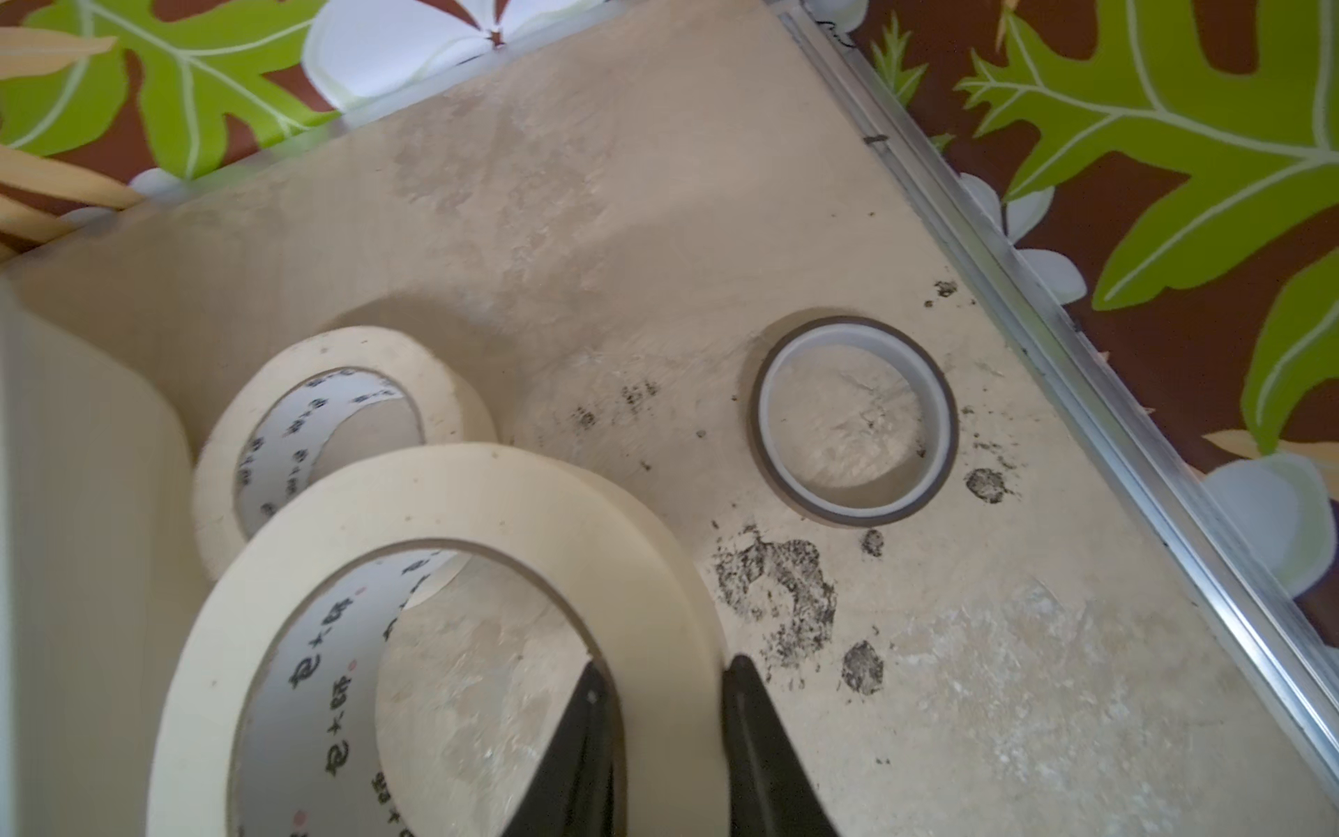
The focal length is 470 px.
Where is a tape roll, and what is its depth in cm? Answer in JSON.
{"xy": [858, 333], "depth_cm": 22.3}
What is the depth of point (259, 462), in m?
0.206
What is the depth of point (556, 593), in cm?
8.7
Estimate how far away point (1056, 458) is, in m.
0.217
